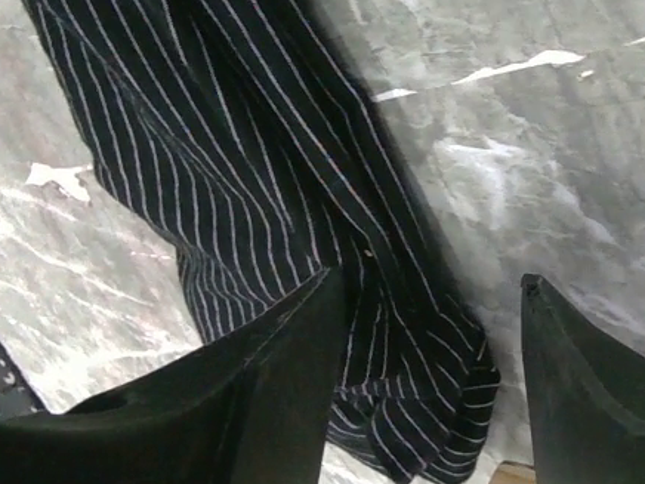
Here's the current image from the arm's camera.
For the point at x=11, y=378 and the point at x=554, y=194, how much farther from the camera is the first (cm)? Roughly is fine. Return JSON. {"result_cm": 24}
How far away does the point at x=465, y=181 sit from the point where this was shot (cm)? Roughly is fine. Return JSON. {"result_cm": 15}
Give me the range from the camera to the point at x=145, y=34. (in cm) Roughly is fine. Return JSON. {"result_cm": 16}
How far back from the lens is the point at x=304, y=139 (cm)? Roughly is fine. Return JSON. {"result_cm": 16}
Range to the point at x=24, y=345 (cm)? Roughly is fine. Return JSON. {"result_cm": 35}
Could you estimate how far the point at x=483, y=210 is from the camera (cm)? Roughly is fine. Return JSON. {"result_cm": 15}
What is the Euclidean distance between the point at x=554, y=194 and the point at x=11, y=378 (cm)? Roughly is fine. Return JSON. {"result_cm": 33}
